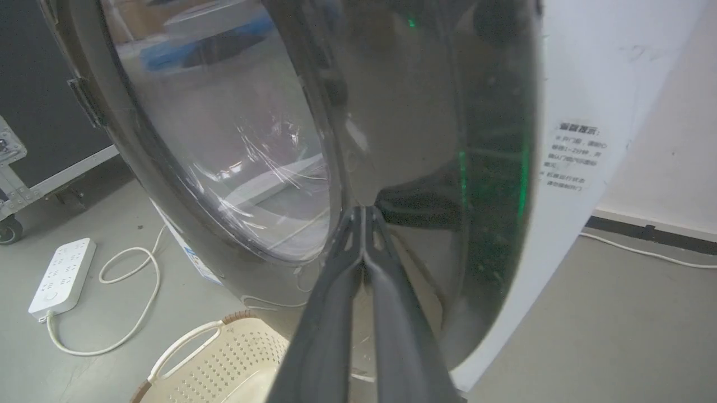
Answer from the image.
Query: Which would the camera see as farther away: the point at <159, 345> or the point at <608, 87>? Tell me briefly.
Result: Probably the point at <159, 345>.
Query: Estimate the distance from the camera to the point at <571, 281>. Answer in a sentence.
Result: It's about 62.9 cm away.
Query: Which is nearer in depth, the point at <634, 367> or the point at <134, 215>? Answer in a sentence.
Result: That's the point at <634, 367>.
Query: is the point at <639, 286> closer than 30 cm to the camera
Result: no
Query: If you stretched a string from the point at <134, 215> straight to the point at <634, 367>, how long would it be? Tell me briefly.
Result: Somewhere around 137.4 cm.
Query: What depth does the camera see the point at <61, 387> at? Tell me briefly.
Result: Around 49.6 cm.
